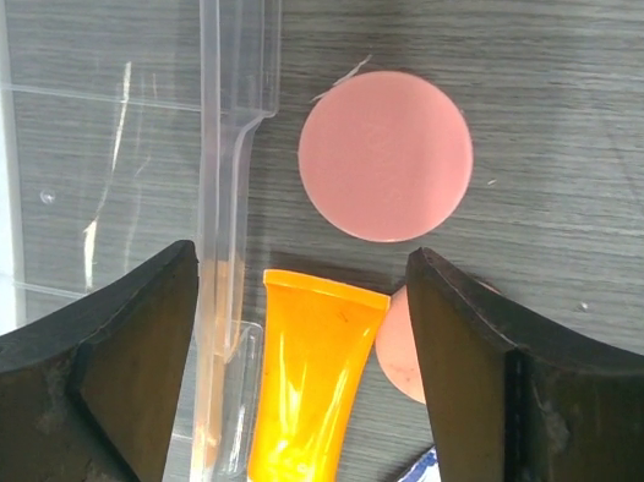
1. Report fingertip-to-orange tube at pixel [326, 316] range. Report lengths in m. No need to be exact. Number only.
0.05
2. Side of the round pink compact at pixel [387, 140] with respect to the end effector: left or right?
right
3. Tell me the along-axis distance from the gripper's tips to the round pink compact at pixel [387, 140]. Report lengths in m. No need to be exact. Number only.
0.04
